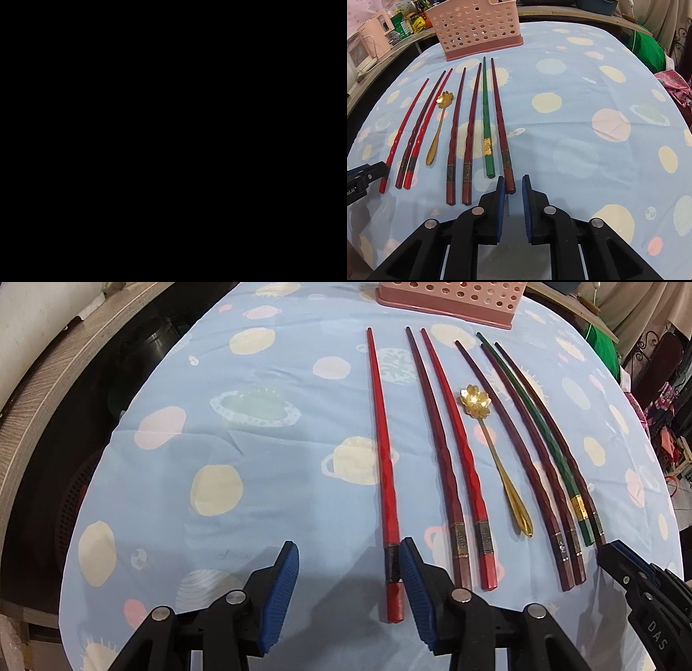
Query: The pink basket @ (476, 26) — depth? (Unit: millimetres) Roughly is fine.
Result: About 238 millimeters.
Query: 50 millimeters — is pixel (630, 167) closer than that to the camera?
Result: No.
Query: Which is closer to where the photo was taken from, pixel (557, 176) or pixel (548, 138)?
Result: Pixel (557, 176).
